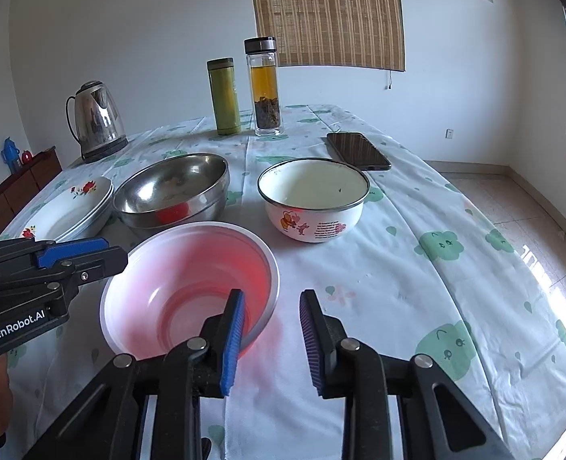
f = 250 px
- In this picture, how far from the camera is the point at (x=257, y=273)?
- 15.7 cm
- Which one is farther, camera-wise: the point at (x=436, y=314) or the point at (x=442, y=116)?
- The point at (x=442, y=116)
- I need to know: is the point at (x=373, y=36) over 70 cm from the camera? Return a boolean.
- True
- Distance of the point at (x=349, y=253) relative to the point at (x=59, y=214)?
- 43.7 cm
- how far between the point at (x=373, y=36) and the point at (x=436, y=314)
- 207.6 cm
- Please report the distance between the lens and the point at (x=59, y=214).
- 28.6 cm
